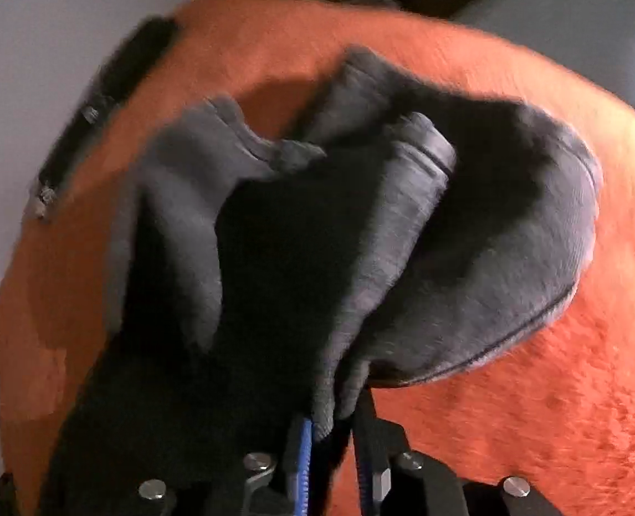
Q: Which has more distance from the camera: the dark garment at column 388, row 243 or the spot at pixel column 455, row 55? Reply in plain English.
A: The spot at pixel column 455, row 55 is deeper.
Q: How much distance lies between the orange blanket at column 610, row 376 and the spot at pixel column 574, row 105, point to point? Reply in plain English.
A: I get 5.3 inches.
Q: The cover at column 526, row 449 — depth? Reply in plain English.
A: I'd estimate 3.6 inches.
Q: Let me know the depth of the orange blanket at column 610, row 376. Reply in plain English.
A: It's 3.4 inches away.
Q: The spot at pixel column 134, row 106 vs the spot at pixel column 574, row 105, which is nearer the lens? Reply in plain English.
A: The spot at pixel column 574, row 105 is closest.
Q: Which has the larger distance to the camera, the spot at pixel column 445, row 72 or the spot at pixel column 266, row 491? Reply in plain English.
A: The spot at pixel column 445, row 72 is deeper.
